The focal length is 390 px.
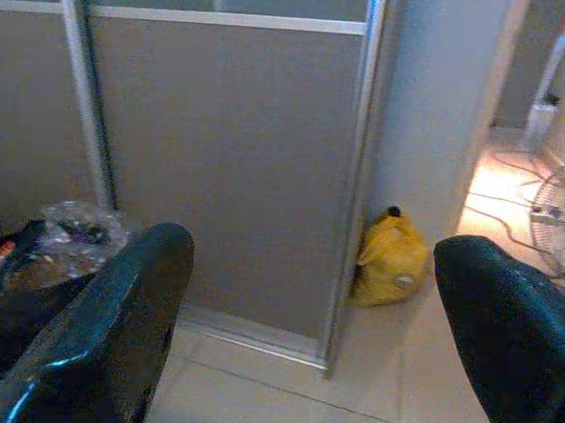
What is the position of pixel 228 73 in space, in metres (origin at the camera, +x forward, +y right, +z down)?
(0.798, -0.110, -0.282)

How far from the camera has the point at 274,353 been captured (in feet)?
3.427

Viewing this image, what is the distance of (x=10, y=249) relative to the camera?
0.899 metres

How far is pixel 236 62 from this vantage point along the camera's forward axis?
2.574ft

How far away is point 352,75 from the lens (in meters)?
0.728

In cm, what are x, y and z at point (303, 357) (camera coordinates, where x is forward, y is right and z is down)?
(103.0, 5.4, 38.9)

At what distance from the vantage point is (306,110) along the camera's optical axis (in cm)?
78.2

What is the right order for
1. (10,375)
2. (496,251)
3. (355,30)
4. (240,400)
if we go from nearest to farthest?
(10,375) < (496,251) < (355,30) < (240,400)

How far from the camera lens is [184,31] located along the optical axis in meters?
0.789

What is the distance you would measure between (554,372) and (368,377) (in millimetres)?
1033

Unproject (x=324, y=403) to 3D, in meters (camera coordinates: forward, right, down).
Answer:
(0.925, 0.101, 0.460)

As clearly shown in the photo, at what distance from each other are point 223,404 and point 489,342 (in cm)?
95.3

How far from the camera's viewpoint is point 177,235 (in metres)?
0.095

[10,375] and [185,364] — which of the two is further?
[185,364]

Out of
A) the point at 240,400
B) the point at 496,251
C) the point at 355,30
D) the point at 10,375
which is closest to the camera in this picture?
the point at 10,375

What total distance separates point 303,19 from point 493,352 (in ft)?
2.448

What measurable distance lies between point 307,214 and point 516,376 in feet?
2.667

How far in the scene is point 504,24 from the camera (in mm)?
1039

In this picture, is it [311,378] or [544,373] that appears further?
[311,378]

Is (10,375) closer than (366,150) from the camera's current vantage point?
Yes

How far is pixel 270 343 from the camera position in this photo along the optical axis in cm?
106.2

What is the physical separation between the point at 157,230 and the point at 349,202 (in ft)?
2.448

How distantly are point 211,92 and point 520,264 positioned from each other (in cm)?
81.6
